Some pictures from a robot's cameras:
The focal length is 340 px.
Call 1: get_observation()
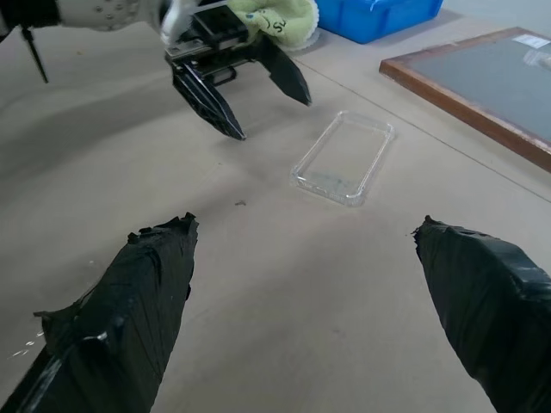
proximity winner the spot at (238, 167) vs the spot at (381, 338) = the spot at (381, 338)
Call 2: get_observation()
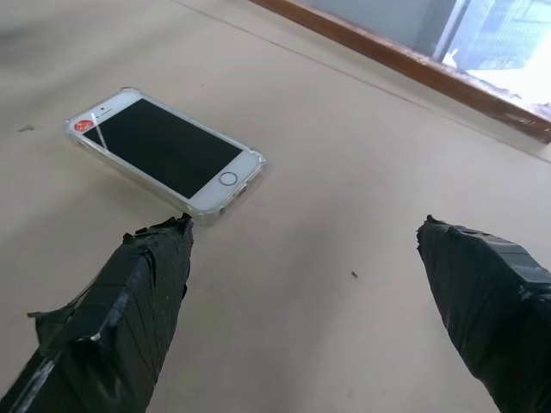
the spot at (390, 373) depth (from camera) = 14.0 centimeters
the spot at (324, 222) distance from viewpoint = 19.0 centimeters
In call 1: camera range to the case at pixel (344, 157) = 29.6 centimeters
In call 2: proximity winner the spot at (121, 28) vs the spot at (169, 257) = the spot at (169, 257)
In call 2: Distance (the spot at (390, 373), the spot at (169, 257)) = 11.0 centimeters
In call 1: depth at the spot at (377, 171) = 28.5 centimeters
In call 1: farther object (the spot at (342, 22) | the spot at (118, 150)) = the spot at (342, 22)
